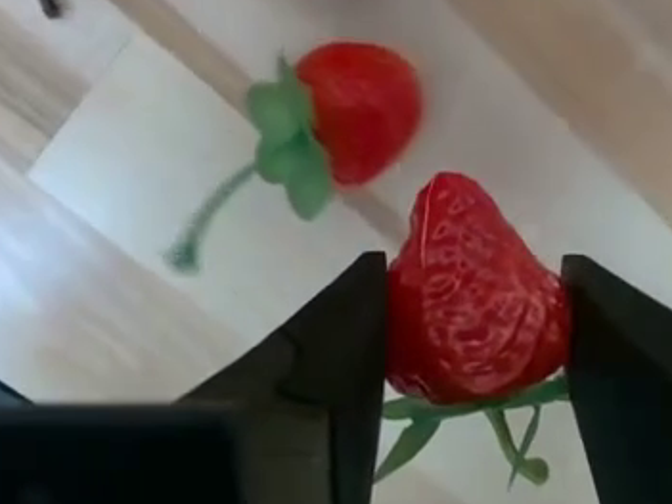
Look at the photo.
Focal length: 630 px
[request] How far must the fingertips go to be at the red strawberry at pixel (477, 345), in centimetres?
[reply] I estimate 2.2 centimetres.
